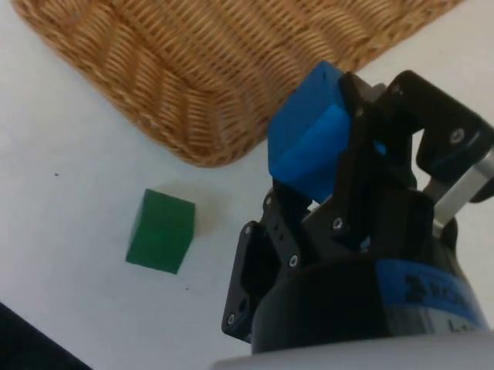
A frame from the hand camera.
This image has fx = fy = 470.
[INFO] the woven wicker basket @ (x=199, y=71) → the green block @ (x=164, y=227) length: 13.7cm
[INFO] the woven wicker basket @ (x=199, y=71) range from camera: 36.1cm
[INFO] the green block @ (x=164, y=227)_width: 5.0cm
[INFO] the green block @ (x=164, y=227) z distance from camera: 40.8cm
